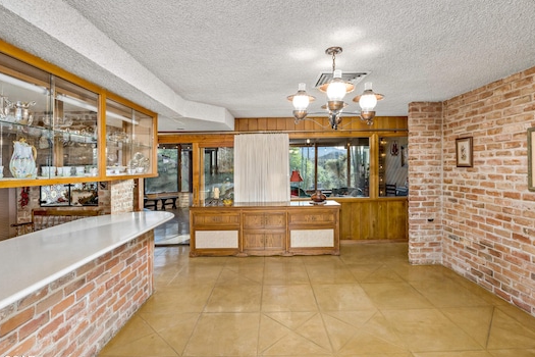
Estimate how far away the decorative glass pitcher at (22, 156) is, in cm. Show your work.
Opposite edges: (22, 139), (22, 178)
Real size ≈ 23.7 cm
Size in the image = 178 - 139 = 39 px
Focal length ≈ 270 px
Distance from the camera = focal length · real size / size in the image = 270 · 23.7 / 39 = 164.1 cm
